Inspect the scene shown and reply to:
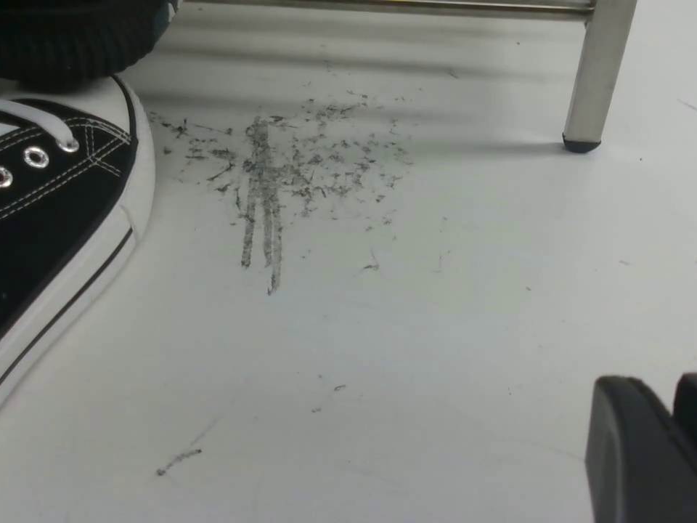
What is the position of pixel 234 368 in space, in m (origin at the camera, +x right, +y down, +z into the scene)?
(-0.046, 0.044, 0.271)

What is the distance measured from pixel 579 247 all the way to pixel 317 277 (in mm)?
131

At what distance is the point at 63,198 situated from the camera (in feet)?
0.936

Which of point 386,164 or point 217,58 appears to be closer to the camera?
point 386,164

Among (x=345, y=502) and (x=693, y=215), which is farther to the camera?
(x=693, y=215)

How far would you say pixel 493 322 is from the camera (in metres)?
0.286

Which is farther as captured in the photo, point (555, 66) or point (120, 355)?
point (555, 66)

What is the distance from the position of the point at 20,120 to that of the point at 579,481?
27.0 cm

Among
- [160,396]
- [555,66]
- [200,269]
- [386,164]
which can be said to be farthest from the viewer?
[555,66]

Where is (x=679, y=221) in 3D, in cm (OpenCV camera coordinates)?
(17.2, -2.1, 33.4)

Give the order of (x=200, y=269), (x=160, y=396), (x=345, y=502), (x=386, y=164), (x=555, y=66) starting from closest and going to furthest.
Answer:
1. (x=345, y=502)
2. (x=160, y=396)
3. (x=200, y=269)
4. (x=386, y=164)
5. (x=555, y=66)

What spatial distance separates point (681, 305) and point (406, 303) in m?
0.126

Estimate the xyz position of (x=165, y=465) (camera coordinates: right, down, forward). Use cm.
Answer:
(-6.5, 7.3, 23.9)

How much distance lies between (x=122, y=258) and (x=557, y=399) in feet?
0.668

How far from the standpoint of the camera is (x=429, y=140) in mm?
393

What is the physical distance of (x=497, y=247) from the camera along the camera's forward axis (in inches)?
12.67

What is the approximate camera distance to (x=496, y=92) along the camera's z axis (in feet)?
1.426

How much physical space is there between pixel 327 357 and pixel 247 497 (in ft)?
0.216

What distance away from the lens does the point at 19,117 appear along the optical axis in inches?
11.68

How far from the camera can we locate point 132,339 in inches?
11.14

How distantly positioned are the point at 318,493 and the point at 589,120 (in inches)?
10.18

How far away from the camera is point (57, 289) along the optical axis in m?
0.273

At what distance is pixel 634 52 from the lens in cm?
47.6
